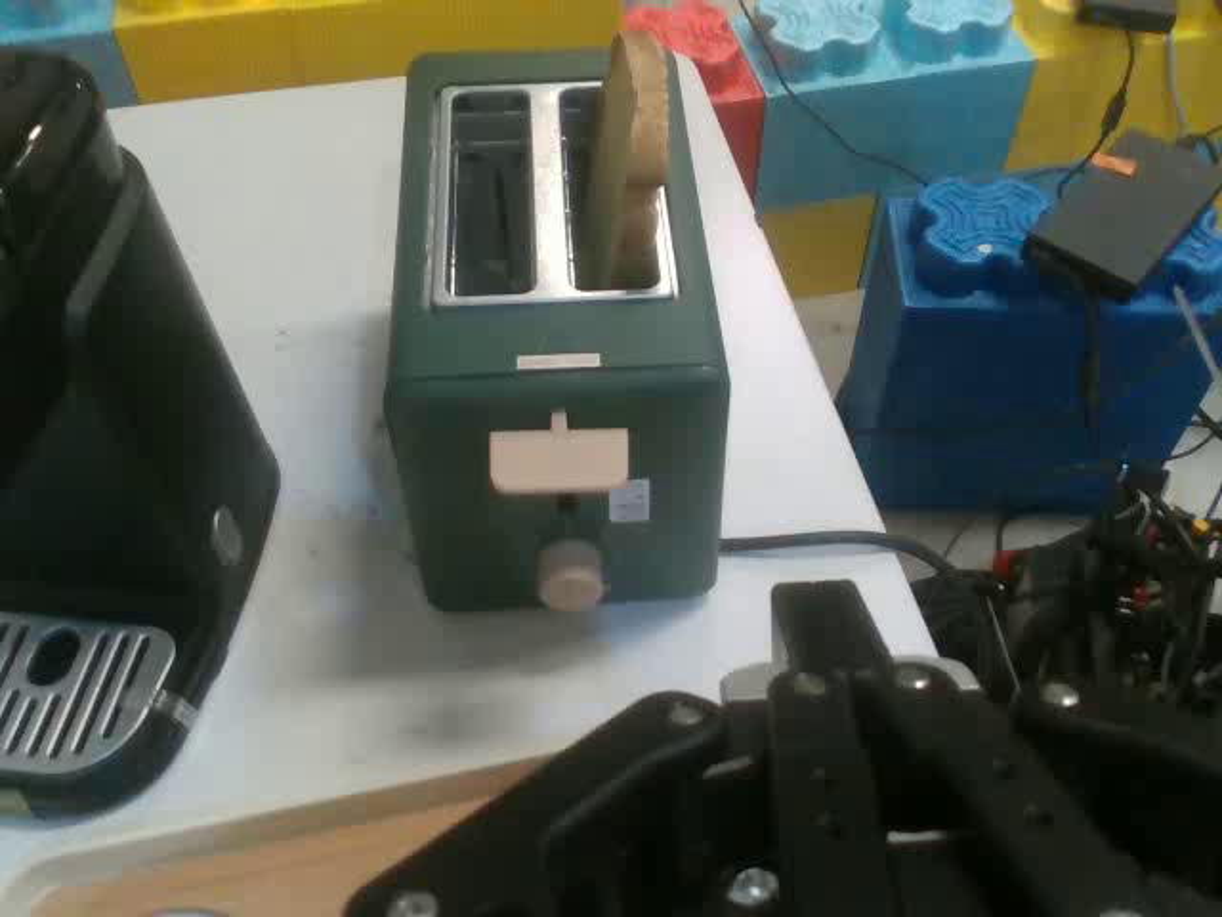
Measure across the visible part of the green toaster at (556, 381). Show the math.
Physical size ≈ 25.7 cm
Edges: (556, 52), (556, 608)
Apparent size = 608 - 52 = 556 px
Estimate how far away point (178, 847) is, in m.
0.448
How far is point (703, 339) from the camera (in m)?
0.427
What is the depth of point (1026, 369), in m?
1.066
